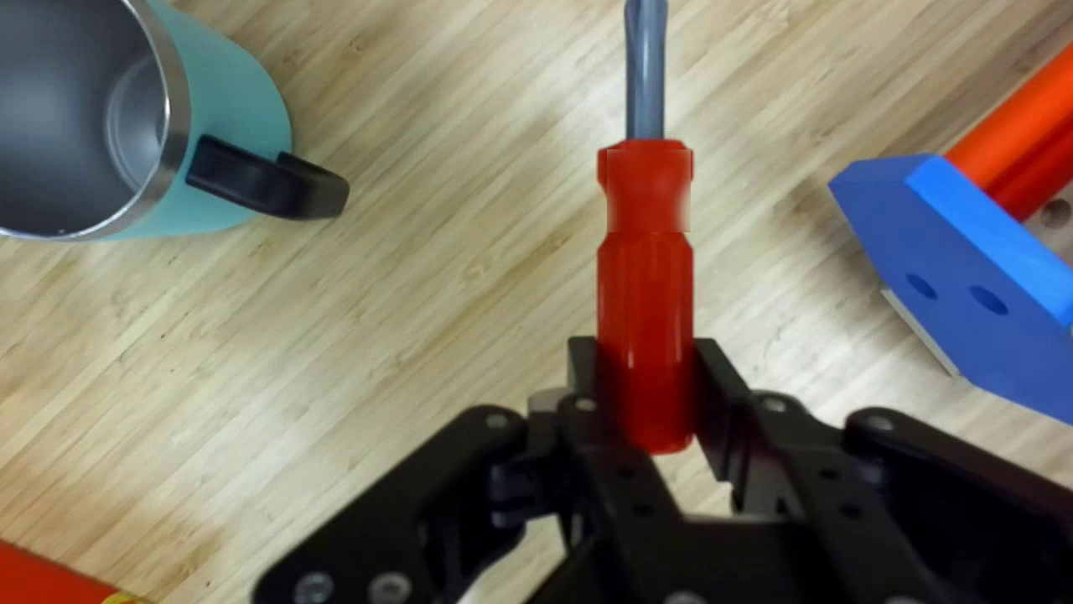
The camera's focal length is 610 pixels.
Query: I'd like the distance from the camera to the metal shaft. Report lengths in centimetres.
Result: 16.1 cm
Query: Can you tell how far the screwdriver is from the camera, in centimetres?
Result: 15.1 cm
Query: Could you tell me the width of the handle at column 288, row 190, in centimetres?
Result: 1.7 cm
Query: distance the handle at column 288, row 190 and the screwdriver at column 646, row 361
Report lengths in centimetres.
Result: 13.6 cm
